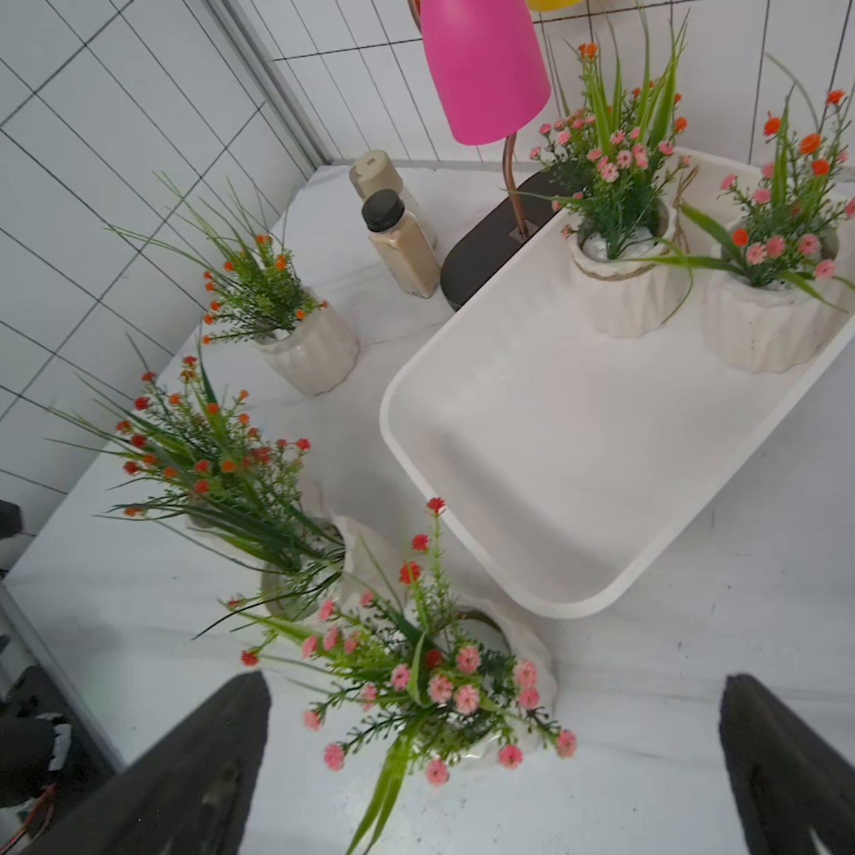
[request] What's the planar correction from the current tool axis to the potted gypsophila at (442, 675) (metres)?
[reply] You'd move 0.023 m to the left and 0.096 m down.
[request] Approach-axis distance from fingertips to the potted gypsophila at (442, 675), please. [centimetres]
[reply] Looks like 7.9 cm.
